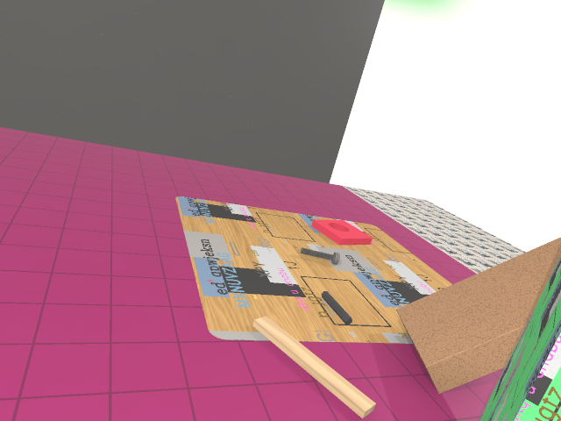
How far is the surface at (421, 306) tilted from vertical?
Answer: 48 degrees
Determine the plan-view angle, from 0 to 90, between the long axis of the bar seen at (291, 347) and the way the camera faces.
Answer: 50 degrees
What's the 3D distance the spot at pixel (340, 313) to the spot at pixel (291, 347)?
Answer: 88 mm
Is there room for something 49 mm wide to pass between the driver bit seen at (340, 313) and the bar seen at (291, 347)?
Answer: yes
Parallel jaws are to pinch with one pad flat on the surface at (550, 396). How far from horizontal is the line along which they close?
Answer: 0 degrees
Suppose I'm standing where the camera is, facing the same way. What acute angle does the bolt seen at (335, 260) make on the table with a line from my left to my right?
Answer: 2 degrees
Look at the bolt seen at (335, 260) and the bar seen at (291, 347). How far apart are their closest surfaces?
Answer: 165 mm
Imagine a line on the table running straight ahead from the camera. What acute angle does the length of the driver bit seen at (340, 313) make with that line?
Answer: 28 degrees
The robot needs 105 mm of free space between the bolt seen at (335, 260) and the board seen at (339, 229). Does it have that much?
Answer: no
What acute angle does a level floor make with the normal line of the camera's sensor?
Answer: 17 degrees
